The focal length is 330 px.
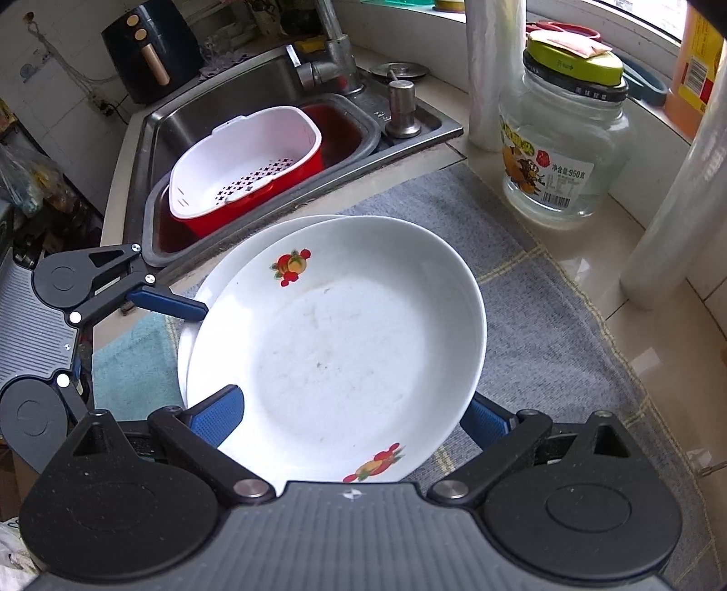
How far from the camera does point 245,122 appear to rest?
1.381 ft

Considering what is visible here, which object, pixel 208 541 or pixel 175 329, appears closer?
pixel 208 541

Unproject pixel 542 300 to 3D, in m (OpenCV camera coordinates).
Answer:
(0.134, -0.007, 0.214)

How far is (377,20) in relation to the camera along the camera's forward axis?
41.2 cm

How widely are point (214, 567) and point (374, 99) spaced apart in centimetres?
49.0

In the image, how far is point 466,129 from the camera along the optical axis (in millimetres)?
321

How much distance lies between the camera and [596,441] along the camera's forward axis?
7.2 centimetres

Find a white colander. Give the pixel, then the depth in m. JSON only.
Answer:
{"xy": [245, 154], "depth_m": 0.454}

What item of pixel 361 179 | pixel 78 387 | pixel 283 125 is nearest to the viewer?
pixel 78 387

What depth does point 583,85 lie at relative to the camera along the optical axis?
0.451 ft

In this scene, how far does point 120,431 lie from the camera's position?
0.226 ft

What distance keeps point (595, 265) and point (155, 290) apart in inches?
12.79

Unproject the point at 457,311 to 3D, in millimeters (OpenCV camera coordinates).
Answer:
(50, 0, 155)

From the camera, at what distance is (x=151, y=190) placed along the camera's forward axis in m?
0.42

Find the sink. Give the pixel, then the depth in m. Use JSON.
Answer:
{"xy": [255, 91], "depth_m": 0.659}

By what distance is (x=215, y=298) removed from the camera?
0.698 feet

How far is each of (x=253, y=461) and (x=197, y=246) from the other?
0.24 m

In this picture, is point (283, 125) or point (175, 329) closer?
point (175, 329)

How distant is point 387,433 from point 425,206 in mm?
196
